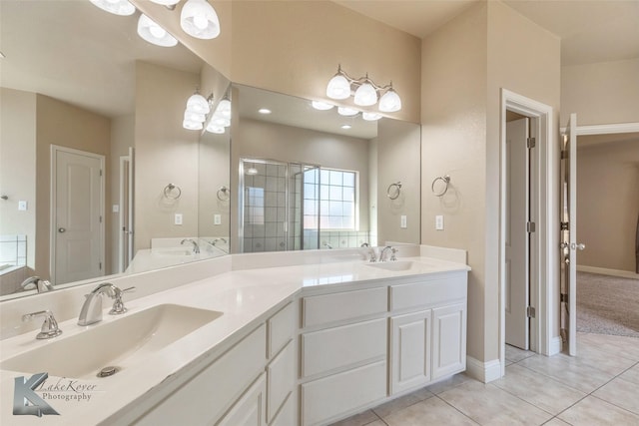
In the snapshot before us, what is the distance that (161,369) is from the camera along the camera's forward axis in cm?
66

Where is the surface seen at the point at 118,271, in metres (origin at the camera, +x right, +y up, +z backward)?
(-0.82, -0.24, -1.14)

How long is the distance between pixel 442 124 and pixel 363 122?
2.19 feet

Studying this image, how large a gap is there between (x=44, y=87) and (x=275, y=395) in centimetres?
142

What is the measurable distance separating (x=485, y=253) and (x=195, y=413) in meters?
2.02

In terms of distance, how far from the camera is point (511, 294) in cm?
262

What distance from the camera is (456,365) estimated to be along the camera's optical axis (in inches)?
78.0

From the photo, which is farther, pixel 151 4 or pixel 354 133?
pixel 354 133

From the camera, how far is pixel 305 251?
2.07m

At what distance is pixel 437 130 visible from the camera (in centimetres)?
241

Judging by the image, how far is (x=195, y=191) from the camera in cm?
157

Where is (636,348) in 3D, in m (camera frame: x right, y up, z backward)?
(2.88, -1.23, -2.54)

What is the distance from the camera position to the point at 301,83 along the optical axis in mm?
2047

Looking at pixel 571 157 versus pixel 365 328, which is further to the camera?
pixel 571 157

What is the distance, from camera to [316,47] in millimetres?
2098

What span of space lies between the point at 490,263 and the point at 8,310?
2.48 meters

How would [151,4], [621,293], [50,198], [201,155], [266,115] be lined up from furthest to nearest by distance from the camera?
1. [621,293]
2. [266,115]
3. [201,155]
4. [151,4]
5. [50,198]

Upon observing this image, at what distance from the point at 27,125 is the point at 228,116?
110cm

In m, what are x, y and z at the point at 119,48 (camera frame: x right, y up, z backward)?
(-0.84, 0.69, -1.17)

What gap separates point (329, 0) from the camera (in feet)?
7.02

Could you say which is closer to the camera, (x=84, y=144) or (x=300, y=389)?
(x=84, y=144)

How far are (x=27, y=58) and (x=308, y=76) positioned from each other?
1.56 meters

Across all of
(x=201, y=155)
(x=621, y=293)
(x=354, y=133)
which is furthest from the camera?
(x=621, y=293)
